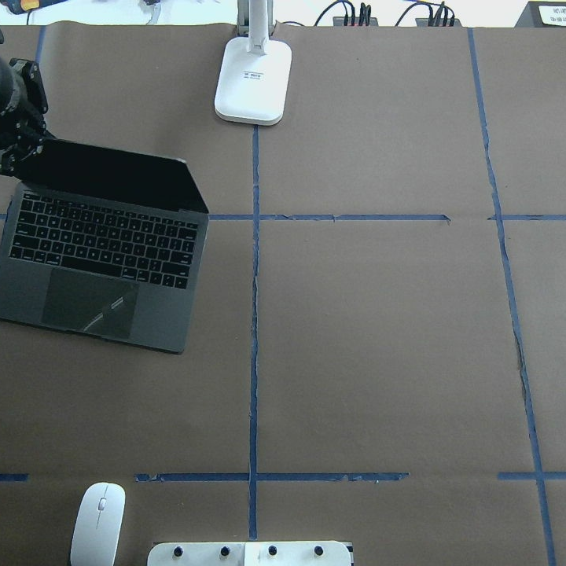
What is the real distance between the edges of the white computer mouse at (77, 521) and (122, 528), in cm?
5.8
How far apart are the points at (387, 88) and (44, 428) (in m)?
0.796
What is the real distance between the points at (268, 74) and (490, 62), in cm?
41.4
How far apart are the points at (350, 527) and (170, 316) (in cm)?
38.7
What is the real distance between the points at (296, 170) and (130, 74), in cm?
35.6
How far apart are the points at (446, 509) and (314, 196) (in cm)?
50.6
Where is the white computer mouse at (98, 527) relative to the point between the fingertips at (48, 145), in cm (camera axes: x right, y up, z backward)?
4.8, -48.1, -4.2
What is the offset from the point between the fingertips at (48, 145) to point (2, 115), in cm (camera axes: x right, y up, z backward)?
2.0, -1.1, 15.5
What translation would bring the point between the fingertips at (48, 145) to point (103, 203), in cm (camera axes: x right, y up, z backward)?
1.3, -4.6, -17.8
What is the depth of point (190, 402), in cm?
79.3
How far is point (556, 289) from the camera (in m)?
0.857
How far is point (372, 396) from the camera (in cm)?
79.4
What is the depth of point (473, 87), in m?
0.990
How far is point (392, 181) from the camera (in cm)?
92.7
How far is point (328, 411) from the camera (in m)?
0.790
